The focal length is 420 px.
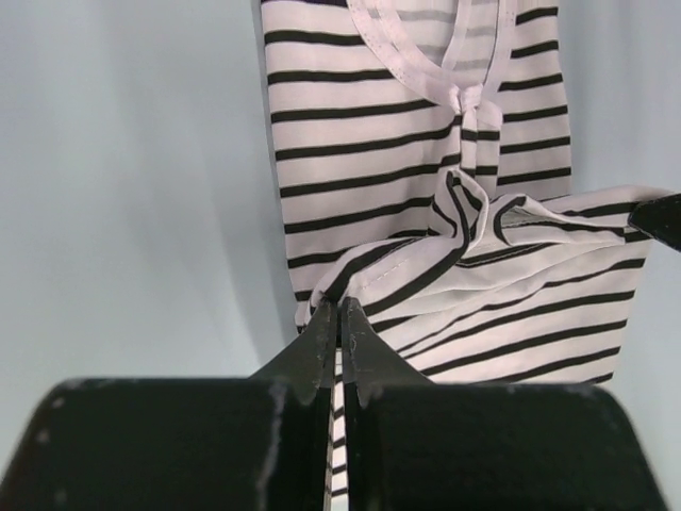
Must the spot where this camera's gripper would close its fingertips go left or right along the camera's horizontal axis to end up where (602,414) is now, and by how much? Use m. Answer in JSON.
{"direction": "right", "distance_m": 0.023}

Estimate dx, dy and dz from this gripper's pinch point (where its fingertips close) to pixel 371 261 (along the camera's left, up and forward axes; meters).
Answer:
(-0.013, 0.017, 0.012)

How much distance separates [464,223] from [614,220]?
8.8 centimetres

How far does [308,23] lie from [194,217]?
0.386ft

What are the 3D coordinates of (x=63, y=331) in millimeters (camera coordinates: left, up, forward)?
(135, -35, 198)

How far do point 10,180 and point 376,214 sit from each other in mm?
177

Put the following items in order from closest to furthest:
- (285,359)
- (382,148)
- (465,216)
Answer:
(285,359) → (465,216) → (382,148)

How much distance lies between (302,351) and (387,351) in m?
0.020

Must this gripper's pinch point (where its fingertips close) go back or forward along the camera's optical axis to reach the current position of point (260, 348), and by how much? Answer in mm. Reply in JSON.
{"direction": "forward", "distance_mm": 77}

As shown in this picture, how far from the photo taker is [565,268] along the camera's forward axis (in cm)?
23.4

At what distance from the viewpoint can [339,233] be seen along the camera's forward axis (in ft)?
0.757

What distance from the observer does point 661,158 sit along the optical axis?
30.3 centimetres

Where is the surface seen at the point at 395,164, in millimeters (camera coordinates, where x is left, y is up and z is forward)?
(-29, 54, 237)

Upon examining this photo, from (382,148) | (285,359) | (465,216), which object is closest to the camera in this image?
(285,359)

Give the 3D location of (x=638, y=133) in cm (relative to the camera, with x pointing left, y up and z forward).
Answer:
(-21.1, 9.0, 29.5)

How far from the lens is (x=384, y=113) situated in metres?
0.239

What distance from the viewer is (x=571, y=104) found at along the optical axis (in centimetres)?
27.4

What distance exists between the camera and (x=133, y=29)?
19.5 cm

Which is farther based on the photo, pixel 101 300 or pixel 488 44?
pixel 488 44

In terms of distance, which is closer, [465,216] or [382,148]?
[465,216]

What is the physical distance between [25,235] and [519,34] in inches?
11.57

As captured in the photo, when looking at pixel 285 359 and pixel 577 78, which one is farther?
pixel 577 78

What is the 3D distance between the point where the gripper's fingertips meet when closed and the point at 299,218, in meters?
0.088

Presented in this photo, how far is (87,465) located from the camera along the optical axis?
1.21 inches

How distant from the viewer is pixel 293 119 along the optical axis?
22.2cm

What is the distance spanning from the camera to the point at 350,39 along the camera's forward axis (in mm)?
226

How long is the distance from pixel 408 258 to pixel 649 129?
253 millimetres
